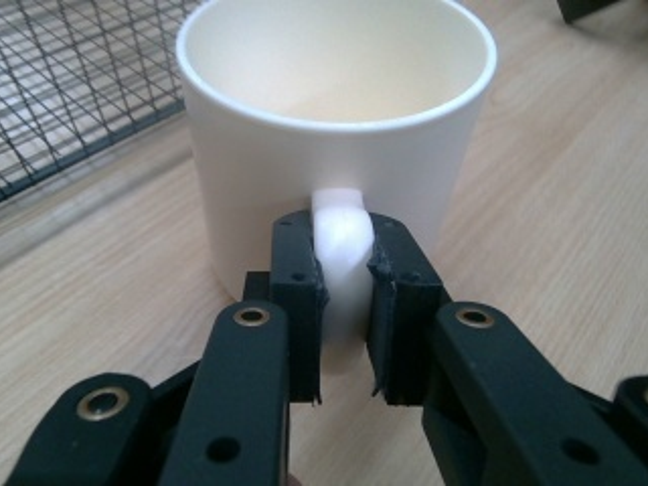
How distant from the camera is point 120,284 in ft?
0.563

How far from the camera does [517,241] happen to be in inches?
7.96

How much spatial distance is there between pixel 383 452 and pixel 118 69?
9.87 inches

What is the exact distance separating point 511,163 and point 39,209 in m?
0.231

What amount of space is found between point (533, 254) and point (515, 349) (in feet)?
0.483

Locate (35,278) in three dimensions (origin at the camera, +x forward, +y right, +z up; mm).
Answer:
(169, -117, -14)

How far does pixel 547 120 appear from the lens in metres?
0.259

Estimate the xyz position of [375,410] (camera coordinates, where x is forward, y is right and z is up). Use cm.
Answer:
(15.2, 1.7, -5.7)

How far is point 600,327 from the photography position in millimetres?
181

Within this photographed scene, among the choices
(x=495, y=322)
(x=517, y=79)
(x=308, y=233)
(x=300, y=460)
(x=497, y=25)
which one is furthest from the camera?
(x=497, y=25)

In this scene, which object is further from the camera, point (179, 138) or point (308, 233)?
point (179, 138)

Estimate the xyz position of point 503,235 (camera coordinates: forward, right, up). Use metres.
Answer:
(0.204, 0.080, 0.003)

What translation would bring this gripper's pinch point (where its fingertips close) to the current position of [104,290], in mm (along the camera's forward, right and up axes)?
(55, -89, -11)

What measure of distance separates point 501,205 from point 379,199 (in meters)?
0.128

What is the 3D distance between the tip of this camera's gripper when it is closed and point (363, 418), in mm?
64

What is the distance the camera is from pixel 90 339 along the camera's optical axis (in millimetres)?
157

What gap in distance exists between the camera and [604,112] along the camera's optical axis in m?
0.268

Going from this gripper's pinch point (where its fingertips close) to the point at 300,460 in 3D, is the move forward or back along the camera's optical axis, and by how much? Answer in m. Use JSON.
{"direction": "forward", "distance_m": 0.026}

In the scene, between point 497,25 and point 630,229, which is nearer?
point 630,229

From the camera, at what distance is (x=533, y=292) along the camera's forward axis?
187 millimetres

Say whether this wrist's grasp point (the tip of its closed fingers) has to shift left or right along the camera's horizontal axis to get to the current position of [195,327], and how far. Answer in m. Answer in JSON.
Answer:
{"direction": "left", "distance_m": 0.050}

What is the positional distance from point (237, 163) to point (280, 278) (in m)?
0.037

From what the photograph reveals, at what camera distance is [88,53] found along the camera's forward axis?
0.264 metres

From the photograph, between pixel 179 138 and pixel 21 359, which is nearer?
pixel 21 359

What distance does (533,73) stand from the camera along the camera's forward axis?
0.940 ft

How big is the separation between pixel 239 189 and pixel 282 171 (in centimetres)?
1.7

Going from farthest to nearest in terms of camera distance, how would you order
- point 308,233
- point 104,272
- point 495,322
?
point 104,272 → point 308,233 → point 495,322
